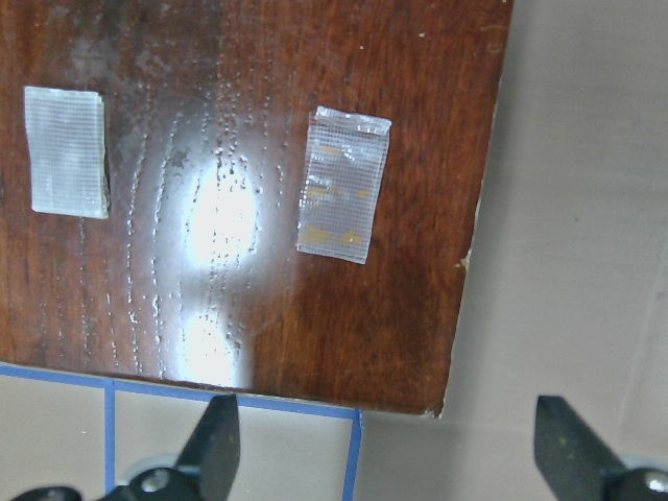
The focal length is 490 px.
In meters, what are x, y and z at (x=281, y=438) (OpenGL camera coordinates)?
(-0.057, -0.176, -0.453)

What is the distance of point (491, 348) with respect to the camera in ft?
1.405

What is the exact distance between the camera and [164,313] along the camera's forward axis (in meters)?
0.219

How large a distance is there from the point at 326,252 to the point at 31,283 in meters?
0.133

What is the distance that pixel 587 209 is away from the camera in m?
0.397

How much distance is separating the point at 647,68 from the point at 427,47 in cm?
27.3

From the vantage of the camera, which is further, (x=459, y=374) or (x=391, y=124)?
(x=459, y=374)

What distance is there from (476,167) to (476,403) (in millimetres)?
304

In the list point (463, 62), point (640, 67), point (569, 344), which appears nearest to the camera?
point (463, 62)

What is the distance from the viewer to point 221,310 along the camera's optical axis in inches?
8.55

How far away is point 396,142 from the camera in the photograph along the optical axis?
0.655 feet

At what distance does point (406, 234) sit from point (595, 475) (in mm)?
118

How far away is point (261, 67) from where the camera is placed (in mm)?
197

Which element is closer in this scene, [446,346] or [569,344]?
[446,346]

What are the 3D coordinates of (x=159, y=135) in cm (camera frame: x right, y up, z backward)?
(-7.6, 4.8, -20.3)

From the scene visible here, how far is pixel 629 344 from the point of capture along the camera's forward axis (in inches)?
16.70

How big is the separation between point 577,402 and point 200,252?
1.246ft

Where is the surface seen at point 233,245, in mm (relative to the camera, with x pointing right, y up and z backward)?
(-47, 1, -212)

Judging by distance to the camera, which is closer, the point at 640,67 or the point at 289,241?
the point at 289,241

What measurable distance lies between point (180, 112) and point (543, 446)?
0.585 ft

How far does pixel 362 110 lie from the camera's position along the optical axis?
7.79 inches

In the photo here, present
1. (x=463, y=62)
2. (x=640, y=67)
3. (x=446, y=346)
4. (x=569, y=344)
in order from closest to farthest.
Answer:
(x=463, y=62), (x=446, y=346), (x=640, y=67), (x=569, y=344)

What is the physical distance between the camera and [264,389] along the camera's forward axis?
0.223m
